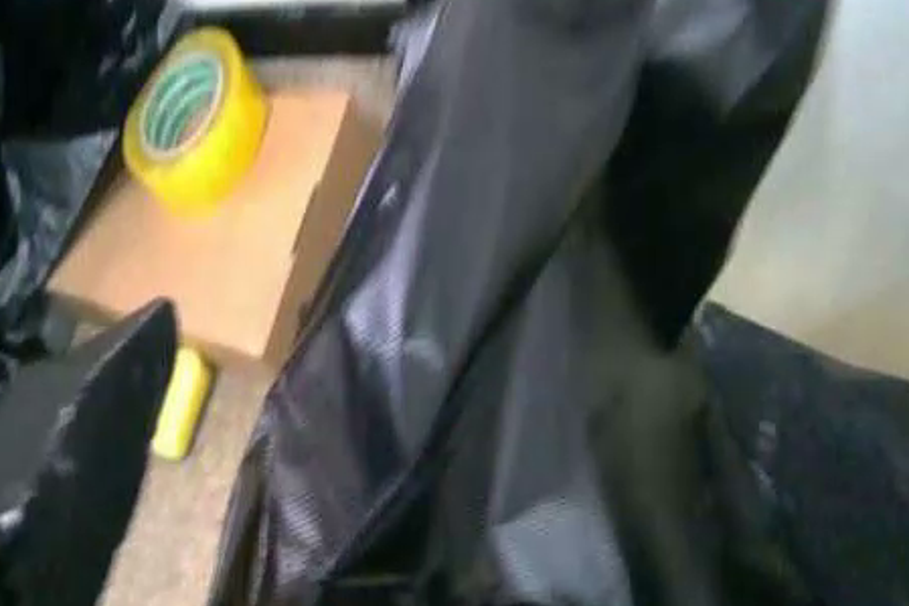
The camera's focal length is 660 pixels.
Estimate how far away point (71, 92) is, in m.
0.627
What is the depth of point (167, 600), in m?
0.520
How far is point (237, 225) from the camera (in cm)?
55.0
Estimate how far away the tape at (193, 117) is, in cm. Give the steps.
Actual size ≈ 12.0 cm
Edges: (148, 81), (251, 163)
Size in the image = √((251 - 148)² + (163 - 81)²) = 132 px
Depth = focal length · actual size / size in the image = 660 · 12.0 / 132 = 60.0 cm
